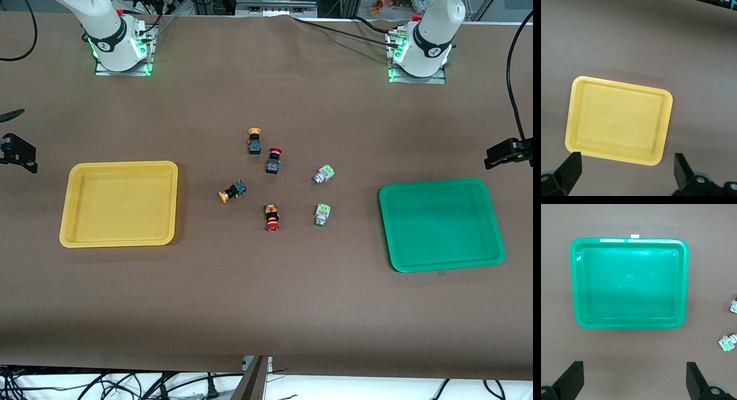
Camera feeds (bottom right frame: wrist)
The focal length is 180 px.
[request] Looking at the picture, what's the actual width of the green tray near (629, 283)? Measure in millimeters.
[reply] The green tray near (629, 283): about 336 millimeters.
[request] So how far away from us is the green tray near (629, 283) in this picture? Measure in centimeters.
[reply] It's 53.2 centimeters away.
